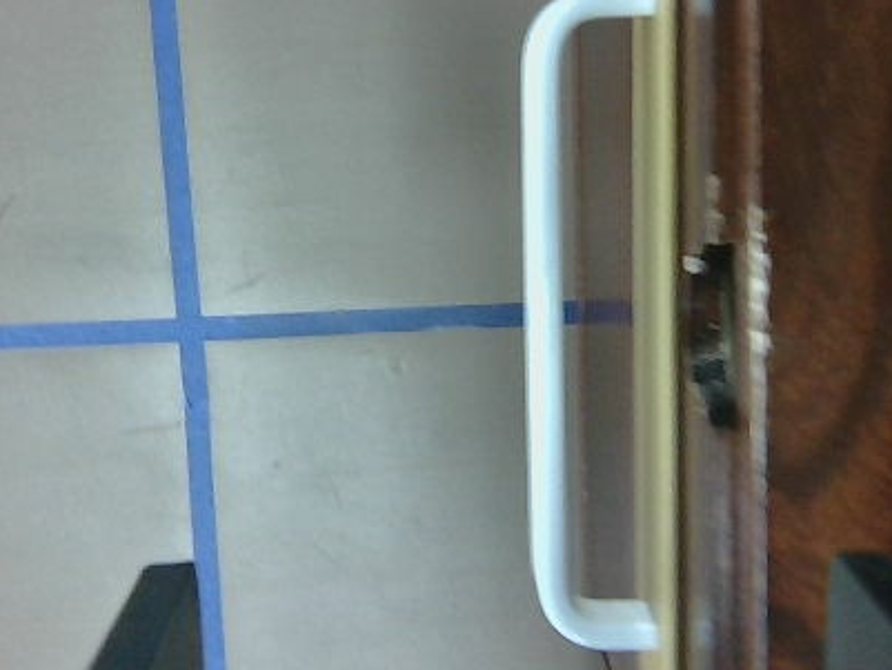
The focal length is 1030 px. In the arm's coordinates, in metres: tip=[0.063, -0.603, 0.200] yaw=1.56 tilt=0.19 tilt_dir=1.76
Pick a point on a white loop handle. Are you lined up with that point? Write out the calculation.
White loop handle: at (595, 624)
Where the gripper would land: (357, 333)
Gap right in the picture ≈ 0.054 m
Gap up in the picture ≈ -0.066 m
Picture right, in the arm's axes = (cos(yaw), sin(yaw)) = (cos(1.56), sin(1.56)) = (0.011, 1.000)
Picture up, in the arm's axes = (-sin(yaw), cos(yaw)) = (-1.000, 0.011)
Move = gap right × picture right + gap up × picture up = 0.054 × (0.011, 1.000) + (-0.066) × (-1.000, 0.011) = (0.067, 0.053) m
New position = tip + move = (0.063, -0.603) + (0.067, 0.053) = (0.130, -0.550) m
Distance to move = √(0.067² + 0.053²) = 0.085 m
Lined up (within 0.02 m)? 0.085 ≥ 0.02, so no
